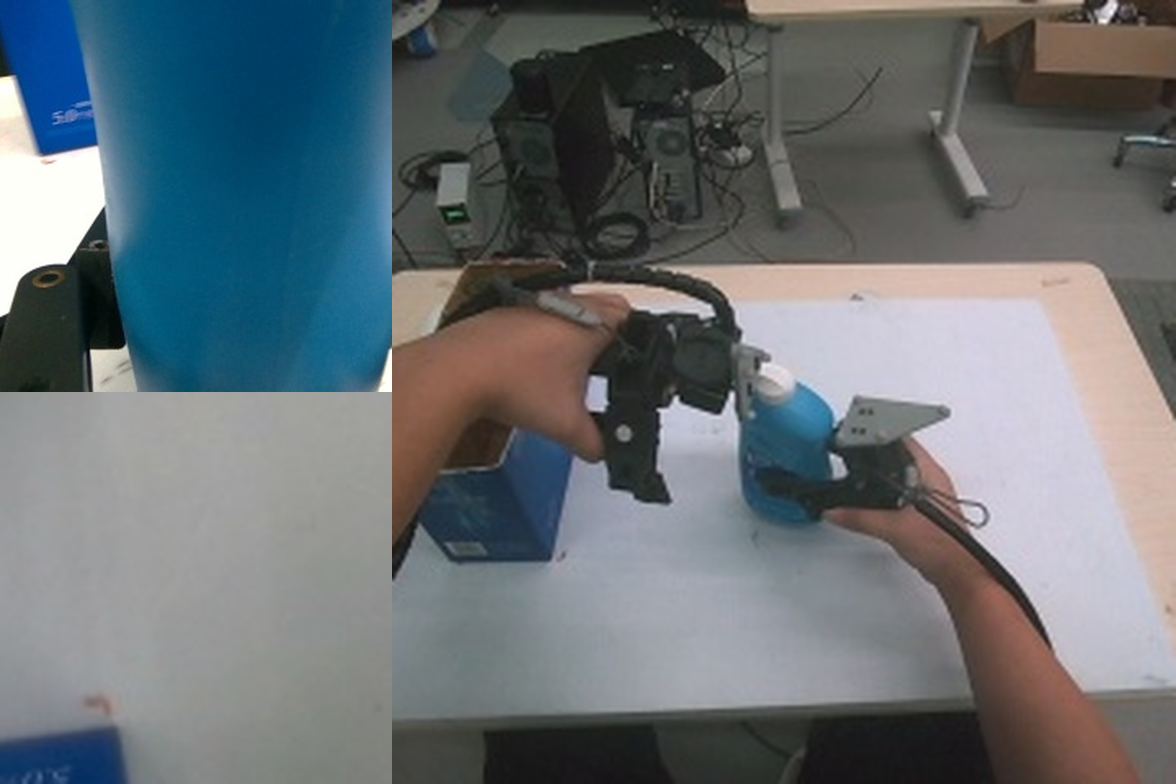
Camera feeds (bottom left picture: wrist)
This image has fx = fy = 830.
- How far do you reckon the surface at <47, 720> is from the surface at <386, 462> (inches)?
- 6 in
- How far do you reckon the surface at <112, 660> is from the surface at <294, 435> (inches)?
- 4 in
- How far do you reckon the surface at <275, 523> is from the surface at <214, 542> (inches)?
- 1 in
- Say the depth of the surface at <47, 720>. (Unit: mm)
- 324 mm
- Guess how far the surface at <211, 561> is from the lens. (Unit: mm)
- 308 mm
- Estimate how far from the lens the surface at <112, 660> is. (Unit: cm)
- 32 cm
